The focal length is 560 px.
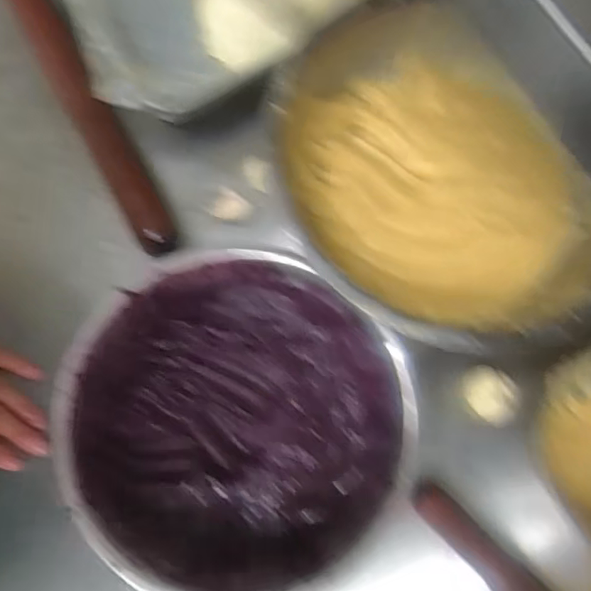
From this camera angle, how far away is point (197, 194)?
1.717 ft

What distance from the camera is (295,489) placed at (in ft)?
1.428

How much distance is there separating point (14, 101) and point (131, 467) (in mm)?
367

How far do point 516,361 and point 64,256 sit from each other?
39.0 cm

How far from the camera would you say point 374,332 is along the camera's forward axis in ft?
1.406

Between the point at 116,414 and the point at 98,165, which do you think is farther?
the point at 98,165

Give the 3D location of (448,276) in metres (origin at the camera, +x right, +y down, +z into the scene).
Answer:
(0.136, -0.017, 0.503)

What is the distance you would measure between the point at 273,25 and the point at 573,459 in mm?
480

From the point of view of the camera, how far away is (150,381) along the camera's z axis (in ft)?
1.507

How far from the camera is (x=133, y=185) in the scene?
19.73 inches

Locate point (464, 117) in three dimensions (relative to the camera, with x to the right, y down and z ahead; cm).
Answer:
(16.5, -17.4, 55.7)

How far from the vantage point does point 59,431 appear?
15.01 inches

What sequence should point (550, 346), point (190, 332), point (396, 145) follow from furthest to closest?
1. point (396, 145)
2. point (190, 332)
3. point (550, 346)

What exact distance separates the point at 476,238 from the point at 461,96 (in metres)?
0.148

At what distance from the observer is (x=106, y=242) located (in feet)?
1.640

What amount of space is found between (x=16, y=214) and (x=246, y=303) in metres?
0.233

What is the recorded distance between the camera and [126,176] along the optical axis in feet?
1.657

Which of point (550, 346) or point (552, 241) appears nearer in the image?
point (550, 346)

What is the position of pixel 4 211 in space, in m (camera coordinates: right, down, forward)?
(-0.268, -0.077, 0.511)

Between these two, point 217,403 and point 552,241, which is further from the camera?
point 552,241

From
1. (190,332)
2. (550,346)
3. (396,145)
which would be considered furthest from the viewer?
(396,145)

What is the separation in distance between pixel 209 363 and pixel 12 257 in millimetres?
205

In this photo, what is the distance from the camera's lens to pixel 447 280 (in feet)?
1.647
